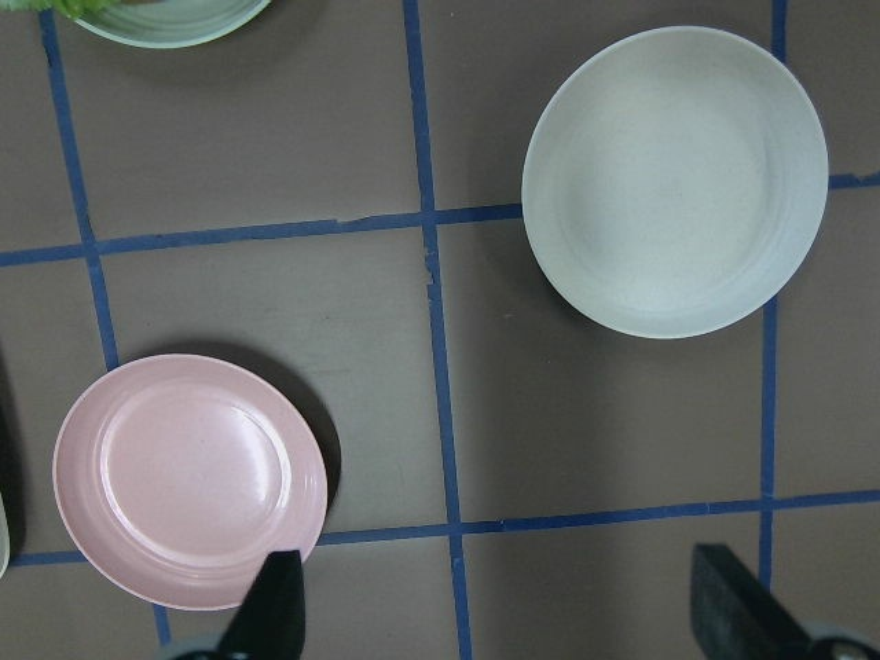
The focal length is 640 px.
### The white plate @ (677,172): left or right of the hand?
Right

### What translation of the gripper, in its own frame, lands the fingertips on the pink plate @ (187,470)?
Left: 8.3 inches, then down: 3.3 inches, then forward: 12.5 inches

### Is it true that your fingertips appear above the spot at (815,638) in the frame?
Yep

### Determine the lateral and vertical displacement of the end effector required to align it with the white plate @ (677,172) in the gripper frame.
Right: 5.8 inches, then up: 5.3 inches

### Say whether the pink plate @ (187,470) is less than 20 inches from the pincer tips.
Yep

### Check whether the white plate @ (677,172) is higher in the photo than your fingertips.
Yep

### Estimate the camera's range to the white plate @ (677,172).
Approx. 17.3 inches

